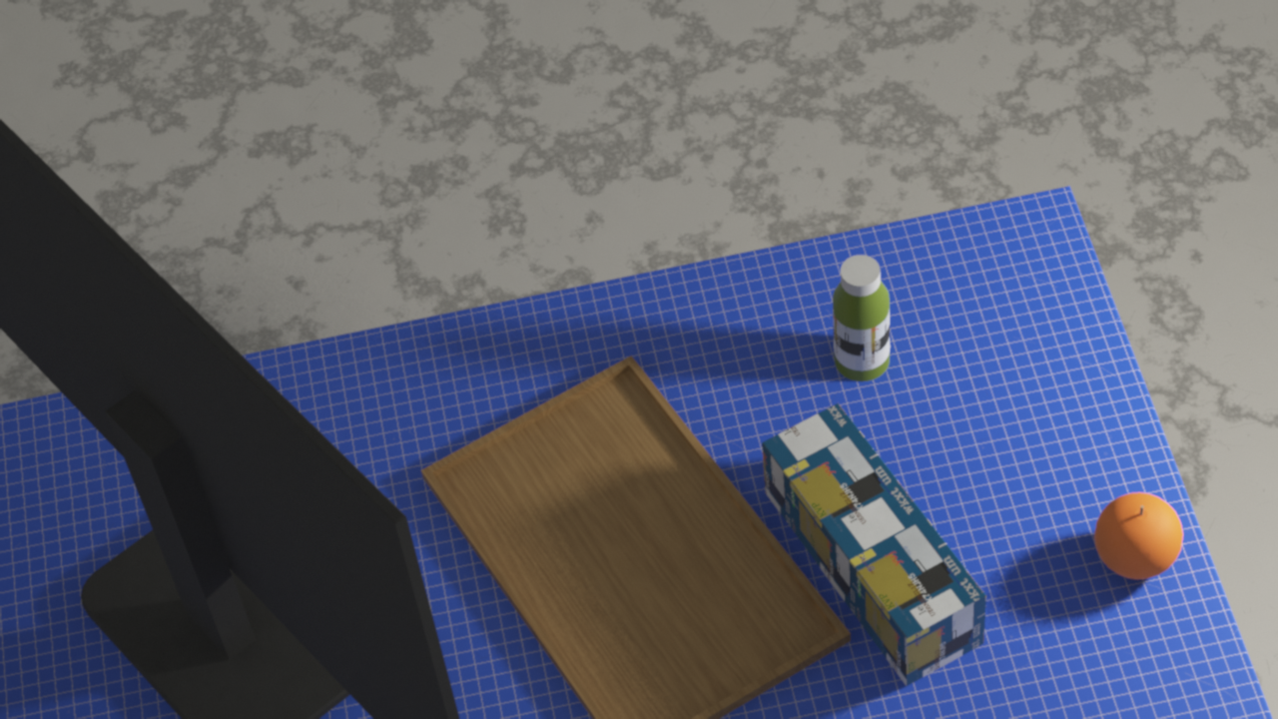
I want to know how far the tray located at (634, 554) is from the camera. Tell me briefly. Answer: Approximately 2.13m.
Work out how far the box located at (874, 544) is from the spot at pixel (22, 364). Tell me briefly. Answer: roughly 1.38m
What's the range from the camera to the box located at (874, 544)? Tell me briefly. Answer: Roughly 2.04m.
distance camera the bottle located at (861, 321)
Tell me briefly. Answer: 2.15m from the camera.
How far is the spot at pixel (30, 347) from where the picture was taken? Tell me briefly. Answer: Around 2.12m.
What depth does the camera see the spot at pixel (1101, 377) at? Tell me briefly. Answer: Maybe 2.20m.
Checking: how far is the spot at pixel (809, 78) from my camera right now? Tell me briefly. Answer: 3.27m from the camera.
Which has the larger distance to the camera, the spot at pixel (844, 677) or the spot at pixel (576, 277)? Answer in a sentence. Answer: That's the spot at pixel (576, 277).
